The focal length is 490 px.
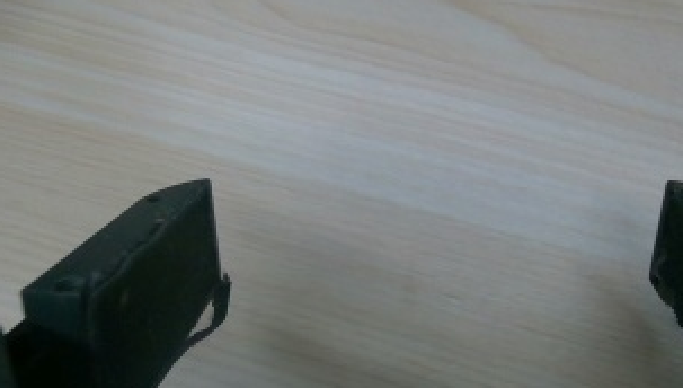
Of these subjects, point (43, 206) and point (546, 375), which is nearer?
point (546, 375)

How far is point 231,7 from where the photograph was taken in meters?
0.158

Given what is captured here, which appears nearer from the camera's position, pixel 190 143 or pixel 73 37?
pixel 190 143

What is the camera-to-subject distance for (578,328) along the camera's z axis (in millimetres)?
102

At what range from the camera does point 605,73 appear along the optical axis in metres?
0.126

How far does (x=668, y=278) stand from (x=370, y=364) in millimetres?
61

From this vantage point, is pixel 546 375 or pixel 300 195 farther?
pixel 300 195

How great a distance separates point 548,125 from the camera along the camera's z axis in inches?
4.81

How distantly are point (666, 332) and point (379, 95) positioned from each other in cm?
8.9

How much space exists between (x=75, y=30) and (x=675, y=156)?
0.182 meters

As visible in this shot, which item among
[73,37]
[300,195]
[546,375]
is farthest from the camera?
[73,37]

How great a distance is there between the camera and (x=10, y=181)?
14.3cm

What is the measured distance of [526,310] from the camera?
0.105 meters

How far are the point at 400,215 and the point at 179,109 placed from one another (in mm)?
72

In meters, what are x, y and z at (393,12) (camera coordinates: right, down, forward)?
(0.016, -0.056, 0.146)

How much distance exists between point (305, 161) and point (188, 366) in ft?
0.180

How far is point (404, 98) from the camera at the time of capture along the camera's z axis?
0.436 ft

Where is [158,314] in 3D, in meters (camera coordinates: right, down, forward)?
(-0.024, 0.016, 0.070)

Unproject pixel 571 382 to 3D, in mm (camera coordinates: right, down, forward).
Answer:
(47, 39, 98)

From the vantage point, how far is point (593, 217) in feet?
0.363

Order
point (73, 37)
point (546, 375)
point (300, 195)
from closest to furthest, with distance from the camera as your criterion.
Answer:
point (546, 375), point (300, 195), point (73, 37)

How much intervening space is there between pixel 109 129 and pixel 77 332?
0.326 feet

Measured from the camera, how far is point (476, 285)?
0.358 ft
